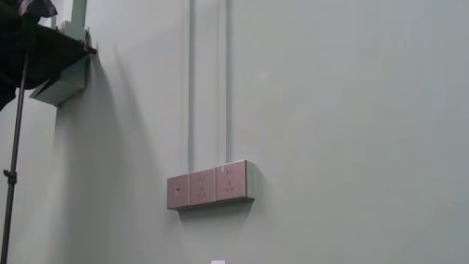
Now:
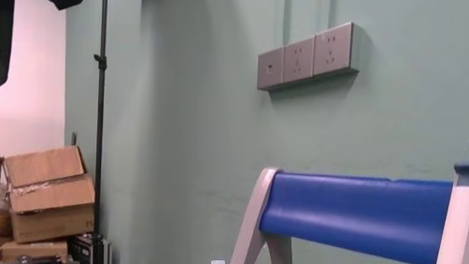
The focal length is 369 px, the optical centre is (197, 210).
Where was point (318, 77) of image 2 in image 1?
[220, 202]
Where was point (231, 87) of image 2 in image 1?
[142, 205]
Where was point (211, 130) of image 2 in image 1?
[124, 244]
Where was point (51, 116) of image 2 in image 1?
out of view
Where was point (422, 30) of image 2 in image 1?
[299, 171]
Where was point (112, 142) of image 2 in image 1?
[18, 251]
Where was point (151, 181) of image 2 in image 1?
out of view
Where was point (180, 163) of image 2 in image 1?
out of view
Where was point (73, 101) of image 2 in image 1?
out of view
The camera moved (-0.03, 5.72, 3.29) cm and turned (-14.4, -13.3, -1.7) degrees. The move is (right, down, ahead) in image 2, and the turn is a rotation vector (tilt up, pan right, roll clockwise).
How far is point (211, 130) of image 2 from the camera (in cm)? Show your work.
Same point in image 1: (124, 244)
Lens distortion: small
With the camera's turn undone = (124, 244) rotated by (14.4, 13.3, 1.7) degrees = (211, 150)
Disparity in y = 150 − 130 = 20 px
Pixels from centre = 150 − 210 = -60 px
Depth = (focal length × move down − pixels from centre × move ahead) ÷ disparity = (369 × 5.72 − (-60) × 3.29) ÷ 20 = (2110.68 − (-197.4)) ÷ 20 = 2308.08 ÷ 20 = 115.4 cm
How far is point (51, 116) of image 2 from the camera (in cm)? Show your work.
Same point in image 1: out of view, so can't triangulate
Depth ≈ 259.7 cm
